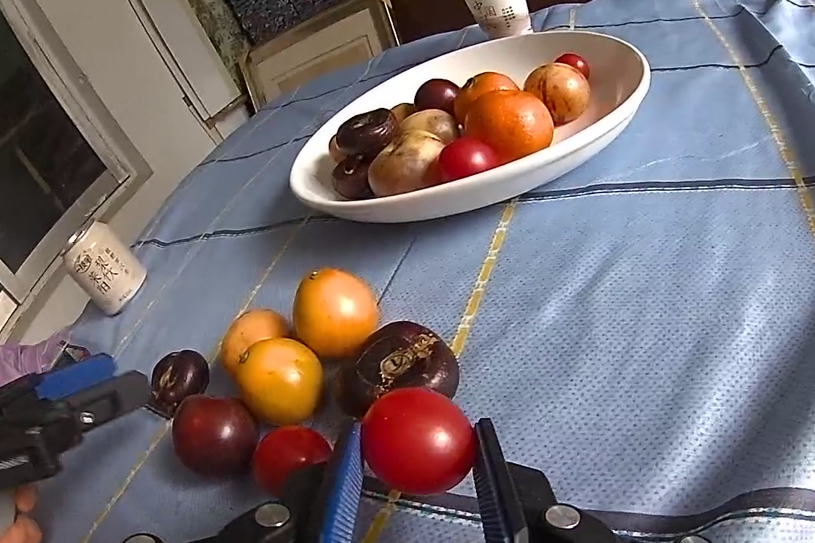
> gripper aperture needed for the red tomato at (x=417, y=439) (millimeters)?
Something like 30 millimeters.
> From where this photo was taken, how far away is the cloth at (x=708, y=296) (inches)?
Looks like 5.8 inches.
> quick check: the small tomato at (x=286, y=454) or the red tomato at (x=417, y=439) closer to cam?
That would be the red tomato.
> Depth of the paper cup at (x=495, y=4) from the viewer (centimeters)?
It's 38.7 centimeters away.
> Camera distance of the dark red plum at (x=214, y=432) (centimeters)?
The depth is 16.5 centimeters.
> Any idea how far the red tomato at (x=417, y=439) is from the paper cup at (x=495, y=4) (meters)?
They're about 0.463 meters apart.
